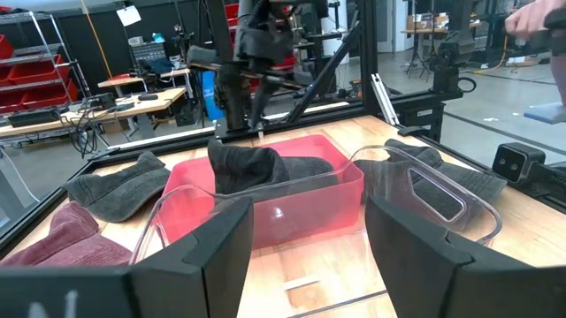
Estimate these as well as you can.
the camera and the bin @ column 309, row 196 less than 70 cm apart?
yep
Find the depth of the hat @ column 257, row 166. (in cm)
37.9
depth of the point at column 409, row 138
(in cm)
61.3
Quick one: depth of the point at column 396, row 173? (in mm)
397
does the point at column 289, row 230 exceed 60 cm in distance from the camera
nope
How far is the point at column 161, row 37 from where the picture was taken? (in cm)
342.2
